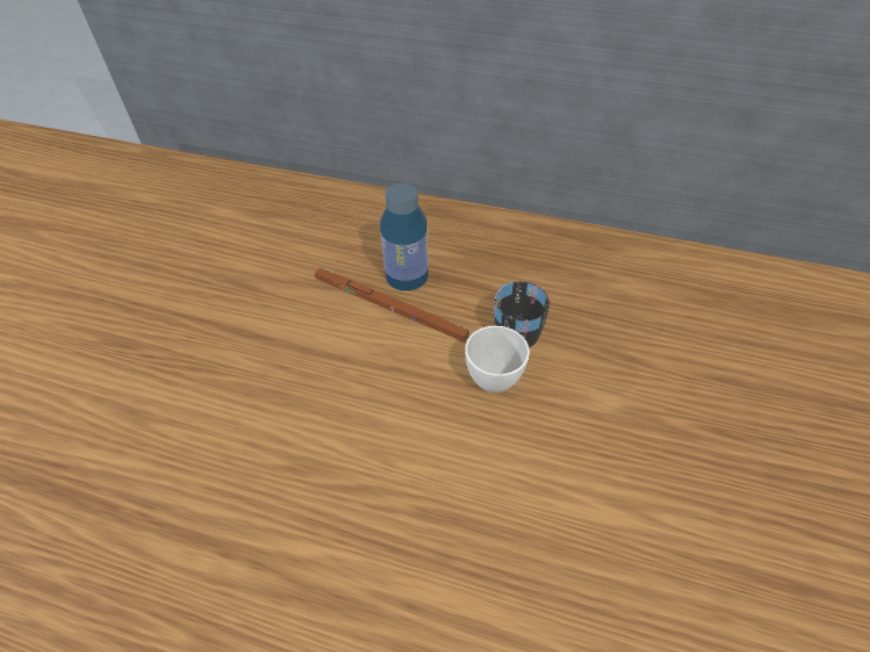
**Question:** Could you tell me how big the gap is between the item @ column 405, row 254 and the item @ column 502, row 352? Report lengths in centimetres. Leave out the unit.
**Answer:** 10.6

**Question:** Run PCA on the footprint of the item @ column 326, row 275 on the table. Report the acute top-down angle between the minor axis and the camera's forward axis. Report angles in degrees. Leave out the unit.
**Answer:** 30

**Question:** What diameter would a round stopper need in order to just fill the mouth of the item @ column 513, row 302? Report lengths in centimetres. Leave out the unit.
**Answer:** 4.7

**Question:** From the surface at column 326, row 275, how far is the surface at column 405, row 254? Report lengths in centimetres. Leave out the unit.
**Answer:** 9.6

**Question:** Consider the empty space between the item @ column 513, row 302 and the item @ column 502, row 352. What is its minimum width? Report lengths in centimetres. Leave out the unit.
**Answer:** 0.7

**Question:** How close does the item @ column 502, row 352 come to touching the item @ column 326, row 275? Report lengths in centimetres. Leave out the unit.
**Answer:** 2.6

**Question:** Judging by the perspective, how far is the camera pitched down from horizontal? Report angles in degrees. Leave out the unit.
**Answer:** 49

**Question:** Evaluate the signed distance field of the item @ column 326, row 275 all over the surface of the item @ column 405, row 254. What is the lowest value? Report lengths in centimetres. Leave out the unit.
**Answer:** 1.8

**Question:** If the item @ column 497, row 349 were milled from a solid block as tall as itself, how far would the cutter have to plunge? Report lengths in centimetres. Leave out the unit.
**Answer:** 3.7

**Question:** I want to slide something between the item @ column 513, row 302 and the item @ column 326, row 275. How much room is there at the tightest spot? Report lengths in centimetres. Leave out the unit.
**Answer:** 2.4

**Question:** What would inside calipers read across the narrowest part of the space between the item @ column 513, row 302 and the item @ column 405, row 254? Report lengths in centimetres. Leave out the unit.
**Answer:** 8.8

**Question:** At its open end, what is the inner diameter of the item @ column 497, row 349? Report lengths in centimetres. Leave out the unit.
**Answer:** 5.1

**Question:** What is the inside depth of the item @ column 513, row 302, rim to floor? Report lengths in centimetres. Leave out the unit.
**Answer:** 4.3

